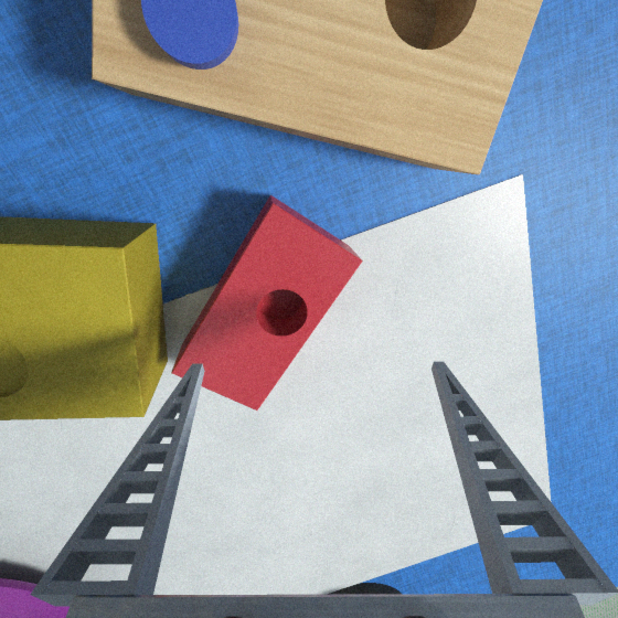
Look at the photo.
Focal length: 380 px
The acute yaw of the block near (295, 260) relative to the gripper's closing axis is 56°.
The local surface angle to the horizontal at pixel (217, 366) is 0°.
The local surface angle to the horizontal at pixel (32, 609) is 0°.
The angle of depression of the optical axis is 66°.
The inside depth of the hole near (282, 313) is 1.9 cm.
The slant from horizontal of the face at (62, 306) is 0°.
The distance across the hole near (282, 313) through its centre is 2.3 cm.
